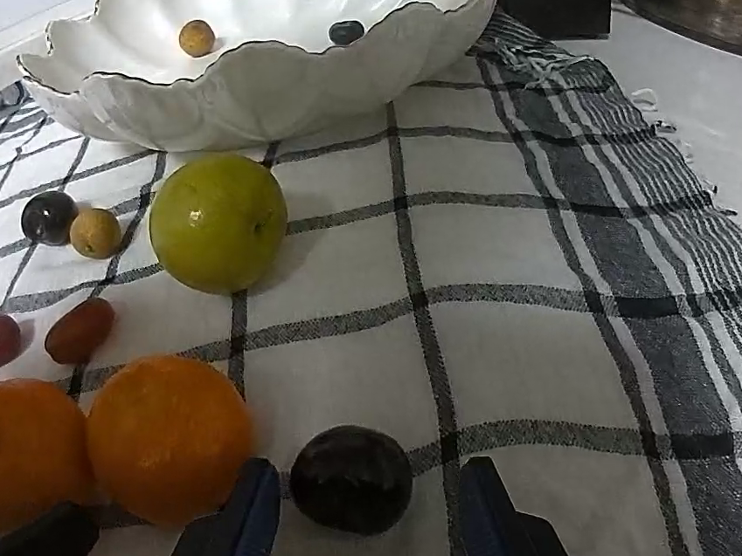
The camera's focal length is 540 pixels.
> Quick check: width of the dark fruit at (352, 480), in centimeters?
2.9
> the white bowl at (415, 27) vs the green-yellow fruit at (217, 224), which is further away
white bowl
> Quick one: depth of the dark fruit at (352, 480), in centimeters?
12.0
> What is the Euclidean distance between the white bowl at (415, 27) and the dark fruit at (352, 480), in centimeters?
16.7
